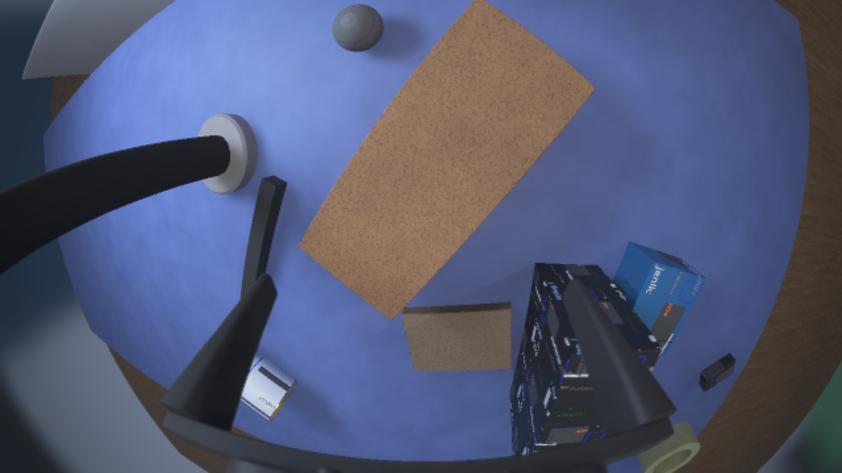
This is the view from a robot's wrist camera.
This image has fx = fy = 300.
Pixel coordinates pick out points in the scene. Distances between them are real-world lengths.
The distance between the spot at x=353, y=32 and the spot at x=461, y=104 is 10.9 cm.
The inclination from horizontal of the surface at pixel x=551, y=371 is 90 deg.
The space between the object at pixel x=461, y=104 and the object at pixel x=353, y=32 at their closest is 5.7 cm.
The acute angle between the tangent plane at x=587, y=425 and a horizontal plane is 0 deg.
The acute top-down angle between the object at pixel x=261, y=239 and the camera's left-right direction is 65 deg.
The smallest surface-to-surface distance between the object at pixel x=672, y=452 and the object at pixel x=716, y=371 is 9.5 cm.
